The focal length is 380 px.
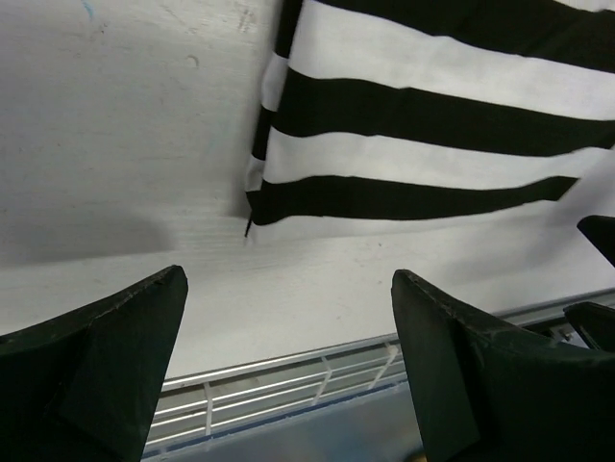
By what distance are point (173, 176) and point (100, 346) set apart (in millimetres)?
68

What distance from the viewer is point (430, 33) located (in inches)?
4.85

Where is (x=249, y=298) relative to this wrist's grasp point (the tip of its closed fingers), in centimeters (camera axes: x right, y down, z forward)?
(-2.2, 1.8, 5.5)

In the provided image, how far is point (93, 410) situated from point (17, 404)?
26 mm

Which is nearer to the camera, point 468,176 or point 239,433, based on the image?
point 468,176

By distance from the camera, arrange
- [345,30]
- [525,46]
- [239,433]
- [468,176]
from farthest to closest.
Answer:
[239,433], [468,176], [525,46], [345,30]

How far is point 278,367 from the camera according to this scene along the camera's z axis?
0.289 m

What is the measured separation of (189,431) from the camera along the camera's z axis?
0.298 m

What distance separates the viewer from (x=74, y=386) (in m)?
0.079

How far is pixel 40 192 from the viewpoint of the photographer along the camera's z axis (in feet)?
0.405

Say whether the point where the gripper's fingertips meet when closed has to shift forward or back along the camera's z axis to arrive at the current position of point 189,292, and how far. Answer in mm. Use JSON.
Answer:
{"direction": "forward", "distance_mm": 34}

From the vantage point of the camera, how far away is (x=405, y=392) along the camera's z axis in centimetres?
43.8

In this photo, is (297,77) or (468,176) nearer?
(297,77)

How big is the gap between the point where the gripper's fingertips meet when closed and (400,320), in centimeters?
4.6

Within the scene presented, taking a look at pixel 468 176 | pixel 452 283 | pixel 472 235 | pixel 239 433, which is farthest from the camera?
pixel 239 433

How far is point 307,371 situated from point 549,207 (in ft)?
0.706

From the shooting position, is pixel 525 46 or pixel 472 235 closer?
pixel 525 46

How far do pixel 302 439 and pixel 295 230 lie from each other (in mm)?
340

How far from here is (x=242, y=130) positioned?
13.5 cm

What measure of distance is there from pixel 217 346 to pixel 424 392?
14.5cm

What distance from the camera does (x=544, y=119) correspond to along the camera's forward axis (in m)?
0.168

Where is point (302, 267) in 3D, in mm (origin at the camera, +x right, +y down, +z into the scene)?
(1, 17, 202)

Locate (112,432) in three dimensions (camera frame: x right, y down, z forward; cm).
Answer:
(-4.8, 5.1, 9.6)

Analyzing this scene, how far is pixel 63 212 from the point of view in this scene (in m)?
0.131

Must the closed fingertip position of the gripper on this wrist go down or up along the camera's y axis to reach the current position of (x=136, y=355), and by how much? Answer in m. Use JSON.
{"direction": "down", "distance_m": 0.018}

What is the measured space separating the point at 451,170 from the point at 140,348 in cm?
14.5

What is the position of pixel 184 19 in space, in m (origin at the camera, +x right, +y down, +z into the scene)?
(-0.033, -0.060, 0.105)
